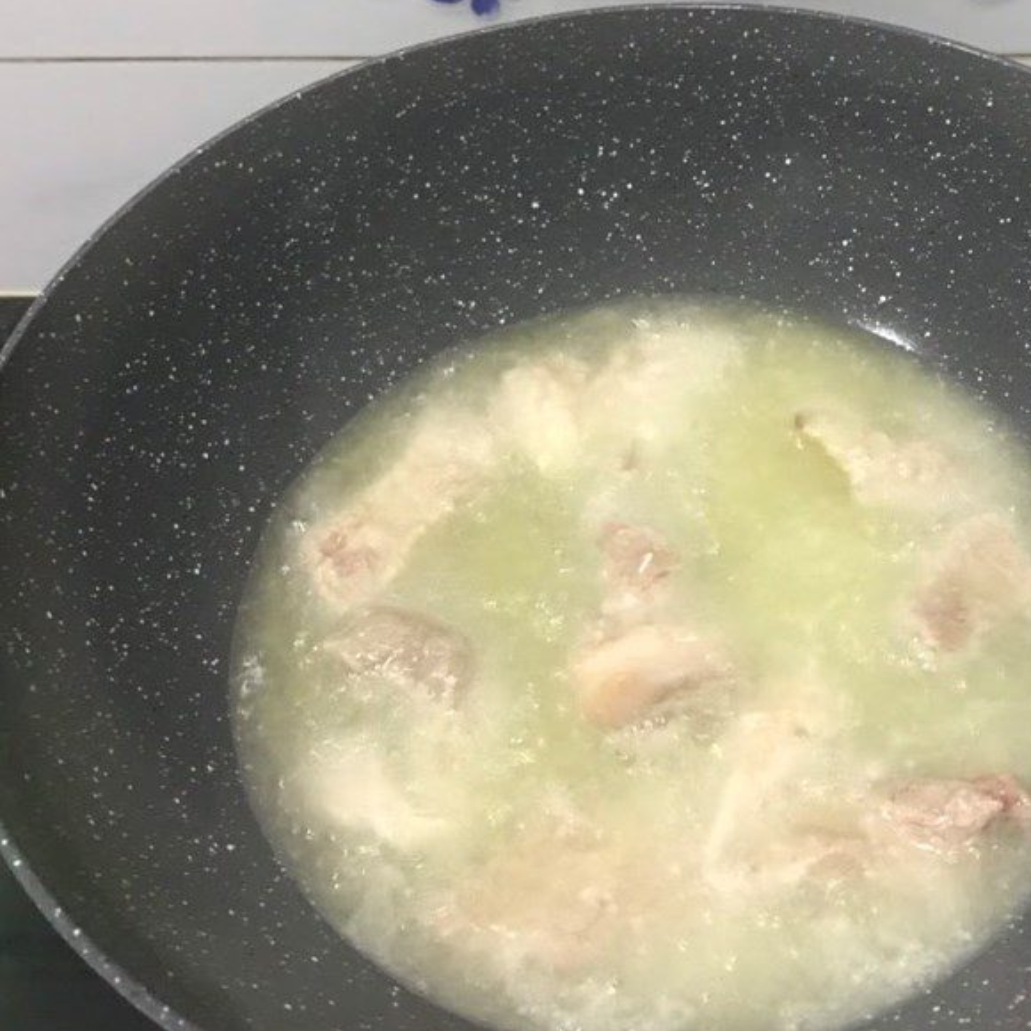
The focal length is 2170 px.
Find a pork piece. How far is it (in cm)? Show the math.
Location: (399, 507)
Edges: (317, 591), (482, 420)
Apparent span = sqrt((482 - 317)^2 + (591 - 420)^2) = 238 px
True span: about 4.9 cm
Depth = focal length * true span / apparent span = 2170 * 4.9 / 238 = 44.7 cm
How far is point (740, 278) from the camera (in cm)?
47.1
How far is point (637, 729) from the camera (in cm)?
42.4
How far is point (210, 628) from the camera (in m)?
0.432
